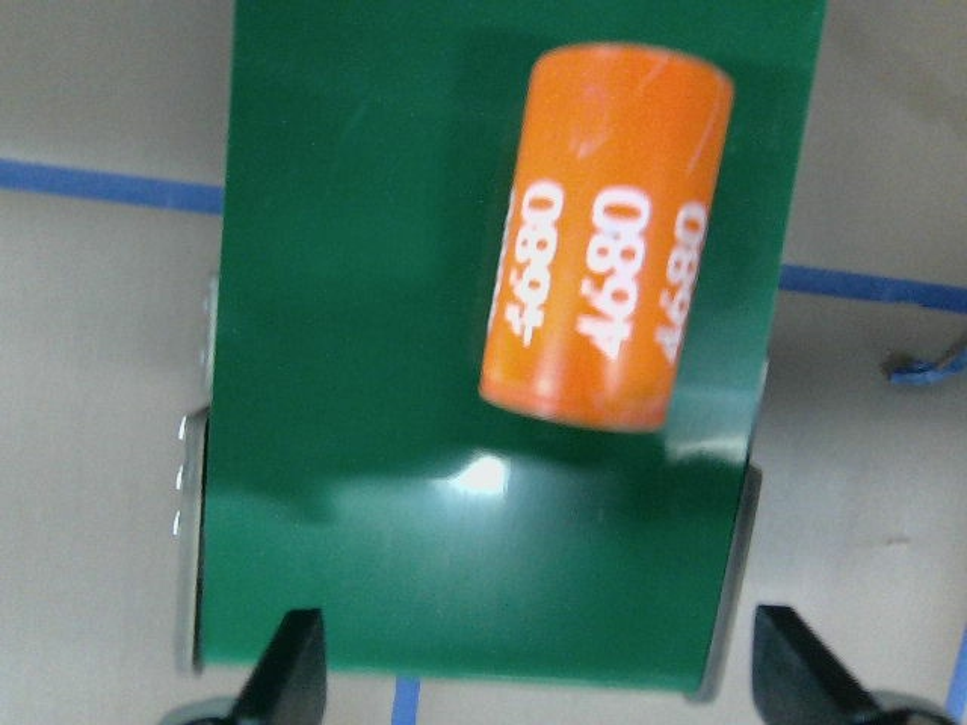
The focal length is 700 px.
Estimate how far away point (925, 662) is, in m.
0.299
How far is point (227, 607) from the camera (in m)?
0.196
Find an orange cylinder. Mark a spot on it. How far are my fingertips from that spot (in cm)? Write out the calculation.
Where the fingertips would meet: at (541, 616), depth ≈ 16.0 cm
Orange cylinder: at (623, 136), depth ≈ 15.2 cm
Forward = object depth − fingertip depth = 15.2 − 16.0 = -0.8 cm
Right of the fingertips ≈ 1.7 cm
Down from the fingertips ≈ -10.7 cm
Straight-line distance = √(forward² + right² + down²) = √((-0.8)² + 1.7² + (-10.7)²) = 10.9 cm
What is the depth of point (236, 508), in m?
0.191
